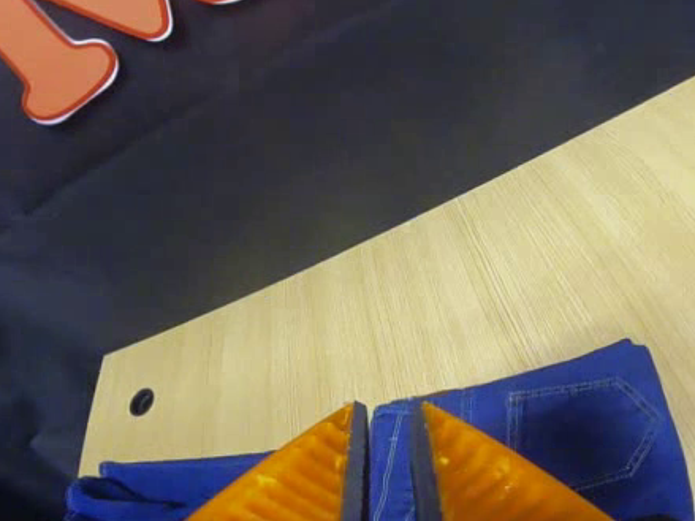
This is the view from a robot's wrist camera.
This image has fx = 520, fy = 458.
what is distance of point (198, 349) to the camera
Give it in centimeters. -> 69.7 centimeters
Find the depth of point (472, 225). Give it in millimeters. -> 593 millimeters
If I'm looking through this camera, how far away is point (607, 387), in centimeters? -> 34.7 centimeters
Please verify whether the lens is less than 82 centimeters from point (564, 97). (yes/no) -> yes
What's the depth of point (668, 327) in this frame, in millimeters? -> 382 millimeters
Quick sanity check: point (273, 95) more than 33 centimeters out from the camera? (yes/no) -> yes
